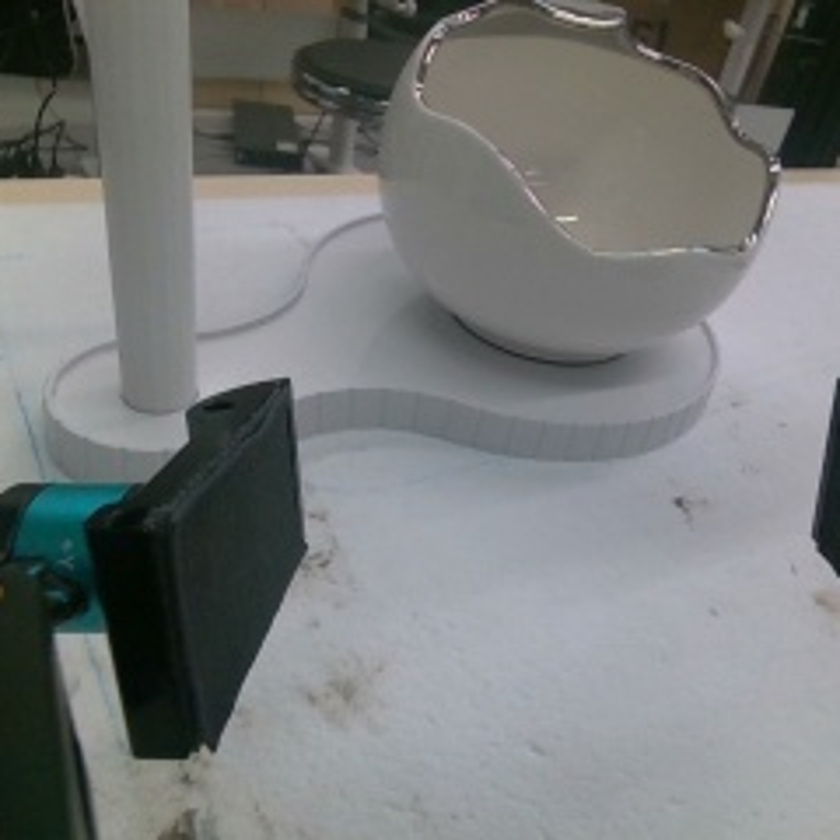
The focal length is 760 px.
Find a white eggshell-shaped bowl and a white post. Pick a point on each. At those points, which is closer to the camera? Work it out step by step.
White eggshell-shaped bowl: pixel (579, 183), depth ≈ 31.5 cm
White post: pixel (162, 148), depth ≈ 17.4 cm
Compare the depths: 17.4 < 31.5
Closer: white post
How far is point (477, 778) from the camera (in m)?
0.159
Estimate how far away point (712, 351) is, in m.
0.311
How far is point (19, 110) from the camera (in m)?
1.946
